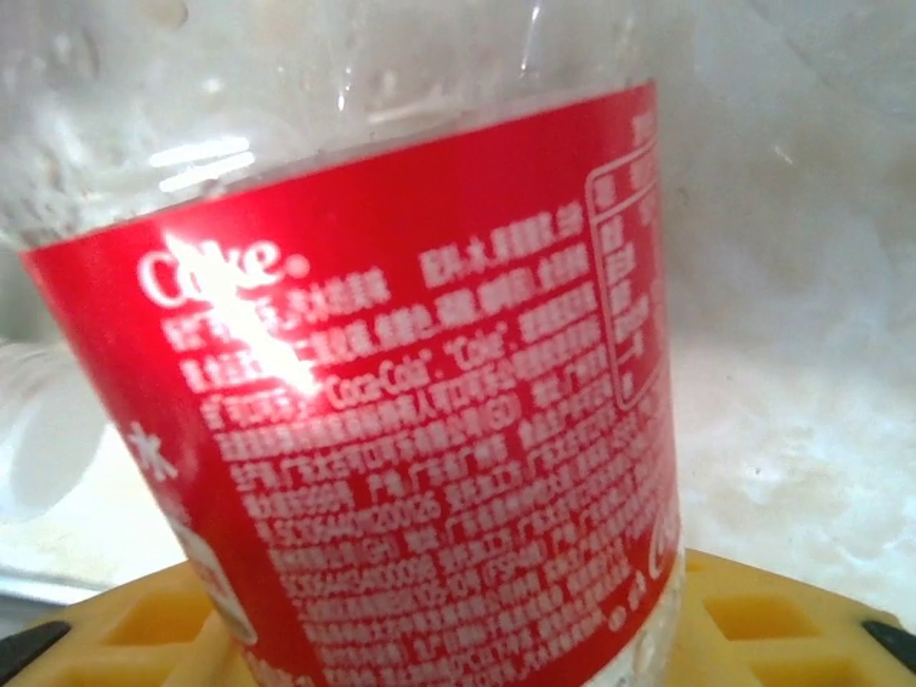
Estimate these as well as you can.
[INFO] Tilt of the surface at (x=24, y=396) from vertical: 41°
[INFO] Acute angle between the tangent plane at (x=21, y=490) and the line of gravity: 22°
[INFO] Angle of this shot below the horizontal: 74°
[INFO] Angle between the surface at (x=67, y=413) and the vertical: 8°
